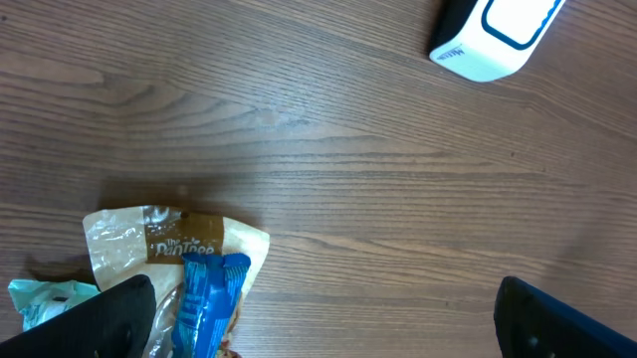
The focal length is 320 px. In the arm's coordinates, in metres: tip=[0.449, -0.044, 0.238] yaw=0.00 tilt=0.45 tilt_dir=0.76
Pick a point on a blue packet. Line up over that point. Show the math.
Blue packet: at (215, 272)
Spot straight below the gripper: (238, 177)
Offset right in the image ≈ -0.026 m
Offset up in the image ≈ -0.071 m
Image right, in the arm's axes = (cos(yaw), sin(yaw)) = (cos(0.00), sin(0.00)) = (1.000, 0.000)
Image up, in the arm's axes = (-sin(yaw), cos(yaw)) = (0.000, 1.000)
Move = offset right · image right + offset up · image up = -0.026 · (1.000, 0.000) + (-0.071) · (0.000, 1.000) = (-0.026, -0.071) m
Target = tip + move = (0.449, -0.044) + (-0.026, -0.071) = (0.423, -0.115) m
Length of the move = √((-0.026)² + (-0.071)²) = 0.076 m
Already lined up (within 0.02 m)? 0.076 ≥ 0.02, so no
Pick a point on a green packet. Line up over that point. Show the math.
Green packet: at (43, 298)
Spot straight below the gripper: (238, 177)
Offset right in the image ≈ -0.159 m
Offset up in the image ≈ -0.090 m
Image right, in the arm's axes = (cos(yaw), sin(yaw)) = (cos(0.00), sin(0.00)) = (1.000, 0.000)
Image up, in the arm's axes = (-sin(yaw), cos(yaw)) = (0.000, 1.000)
Move = offset right · image right + offset up · image up = -0.159 · (1.000, 0.000) + (-0.090) · (0.000, 1.000) = (-0.159, -0.090) m
Target = tip + move = (0.449, -0.044) + (-0.159, -0.090) = (0.290, -0.134) m
Length of the move = √((-0.159)² + (-0.090)²) = 0.183 m
Already lined up (within 0.02 m)? 0.183 ≥ 0.02, so no
